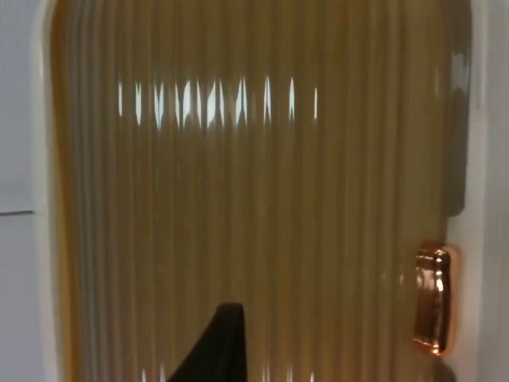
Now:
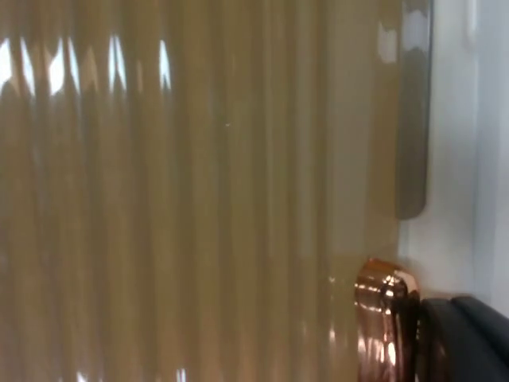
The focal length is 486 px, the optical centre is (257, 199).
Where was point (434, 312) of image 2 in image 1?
on the gripper
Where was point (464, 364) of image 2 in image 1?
on the gripper
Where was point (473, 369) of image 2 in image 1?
on the gripper
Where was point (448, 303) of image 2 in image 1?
on the gripper
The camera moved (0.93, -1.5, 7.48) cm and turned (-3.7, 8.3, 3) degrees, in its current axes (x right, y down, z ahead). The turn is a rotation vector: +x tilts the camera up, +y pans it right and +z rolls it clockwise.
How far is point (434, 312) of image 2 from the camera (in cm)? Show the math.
Match in image 1: it moves with the camera, so can't triangulate
Depth by eye ≈ 10.8 cm
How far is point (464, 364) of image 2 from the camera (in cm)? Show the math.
Match in image 1: it moves with the camera, so can't triangulate
Depth by eye ≈ 8.6 cm
